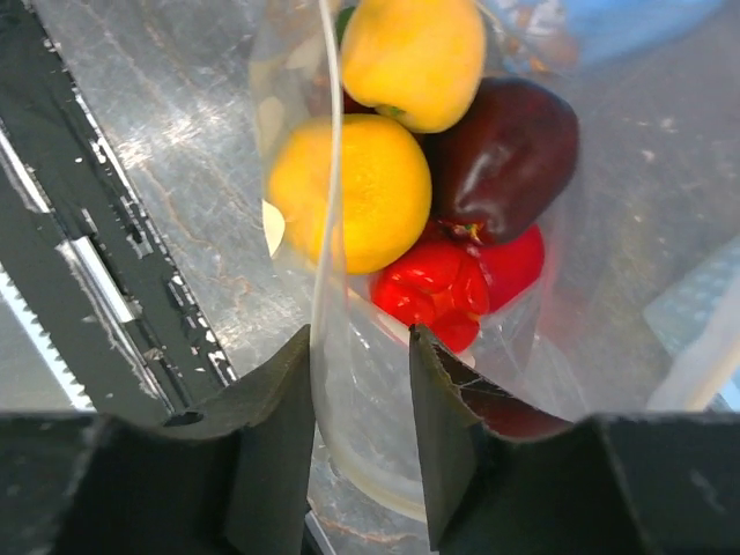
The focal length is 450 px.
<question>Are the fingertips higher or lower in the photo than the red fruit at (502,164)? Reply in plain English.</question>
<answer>The fingertips are lower in the photo.</answer>
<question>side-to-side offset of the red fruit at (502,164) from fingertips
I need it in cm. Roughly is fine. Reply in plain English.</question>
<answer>Best guess: 6 cm to the right.</answer>
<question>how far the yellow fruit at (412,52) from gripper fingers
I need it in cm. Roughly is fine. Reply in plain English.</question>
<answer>Estimated at 11 cm.</answer>
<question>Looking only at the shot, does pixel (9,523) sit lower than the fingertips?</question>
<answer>Yes.</answer>
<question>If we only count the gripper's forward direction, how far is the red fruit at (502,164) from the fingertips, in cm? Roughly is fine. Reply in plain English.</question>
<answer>Roughly 9 cm ahead of the tips.</answer>
